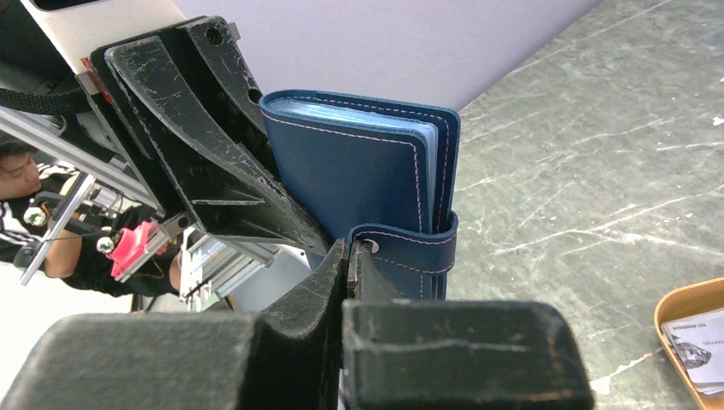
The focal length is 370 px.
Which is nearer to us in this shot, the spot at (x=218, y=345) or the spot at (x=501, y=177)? spot at (x=218, y=345)
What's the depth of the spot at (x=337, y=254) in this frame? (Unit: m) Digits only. 0.123
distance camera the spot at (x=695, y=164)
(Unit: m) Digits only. 0.444
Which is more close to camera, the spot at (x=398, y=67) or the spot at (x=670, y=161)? spot at (x=670, y=161)
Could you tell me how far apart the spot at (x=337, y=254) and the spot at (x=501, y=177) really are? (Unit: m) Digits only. 0.528
